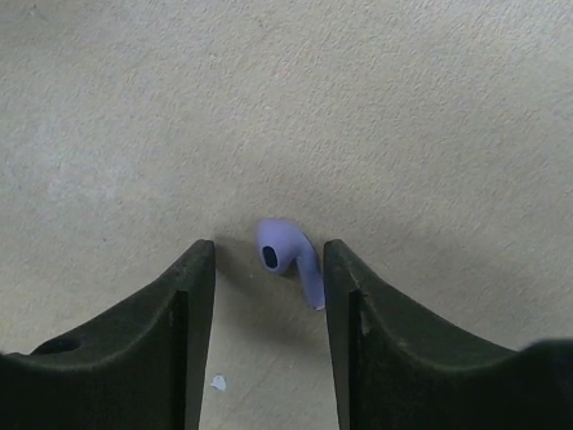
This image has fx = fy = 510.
Operator: What's the depth of pixel (391,306) in this frame? I need it in cm. Tell me briefly.
Robot: It's roughly 9.5 centimetres from the lens.
Operator: What's the camera-distance offset of pixel (75,162) beyond pixel (120,417)? I need it in cm. Tell me briefly.
Robot: by 8.7 centimetres
Operator: Not the pixel distance, the real one: how far is pixel (440,341) from pixel (520,242)? I need it in cm. Tell me briefly.
Robot: Best guess: 8.8 centimetres.
Operator: How far does pixel (75,162) sit from pixel (391,306)? I need it in cm. Tell me briefly.
Robot: Just about 10.3 centimetres.
Operator: What distance separates pixel (52,94) from the camera? I need it in cm. Tell me briefly.
Robot: I'd estimate 14.3 centimetres.
